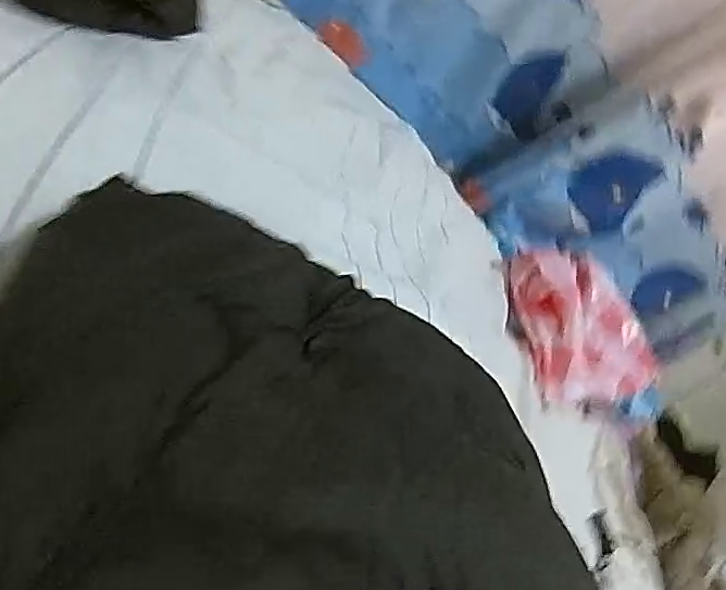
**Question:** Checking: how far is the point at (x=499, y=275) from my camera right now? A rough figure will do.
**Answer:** The point at (x=499, y=275) sits about 108 cm away.

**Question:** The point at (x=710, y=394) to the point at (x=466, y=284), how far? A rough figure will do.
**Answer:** About 130 cm.

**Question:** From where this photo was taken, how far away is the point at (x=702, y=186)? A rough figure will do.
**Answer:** Its depth is about 131 cm.

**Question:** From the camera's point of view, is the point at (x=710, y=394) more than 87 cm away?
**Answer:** Yes.

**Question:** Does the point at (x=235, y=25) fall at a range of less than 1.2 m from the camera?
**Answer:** Yes.

